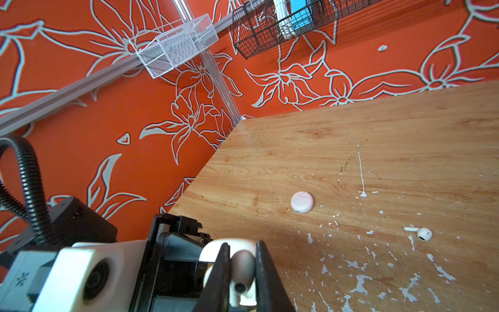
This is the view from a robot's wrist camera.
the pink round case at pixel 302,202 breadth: 5.0 cm.
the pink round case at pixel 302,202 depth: 38.9 cm.
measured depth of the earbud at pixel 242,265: 7.7 cm.
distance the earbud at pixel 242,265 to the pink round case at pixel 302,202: 34.3 cm.
